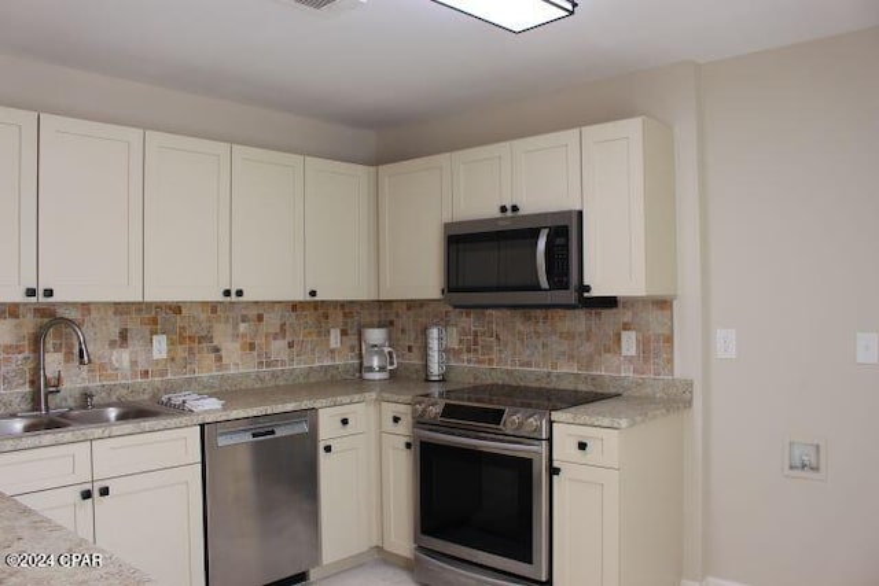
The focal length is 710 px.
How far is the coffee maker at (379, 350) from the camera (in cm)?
413.3
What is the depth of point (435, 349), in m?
3.936
